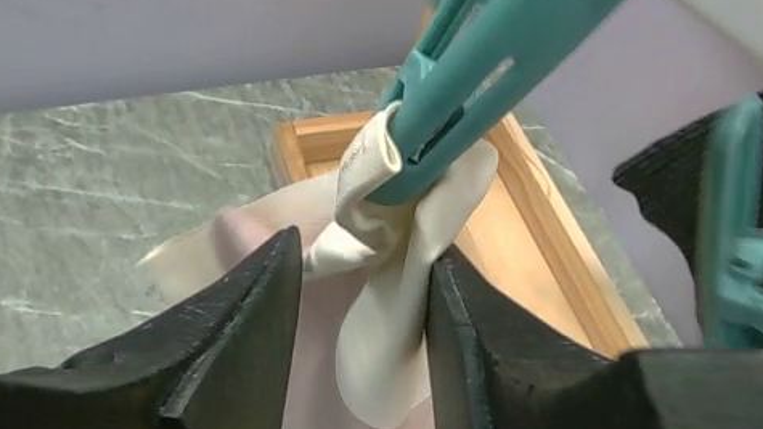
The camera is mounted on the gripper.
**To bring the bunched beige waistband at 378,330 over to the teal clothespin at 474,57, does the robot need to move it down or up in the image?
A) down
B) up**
B

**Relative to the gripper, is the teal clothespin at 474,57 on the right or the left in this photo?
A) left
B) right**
B

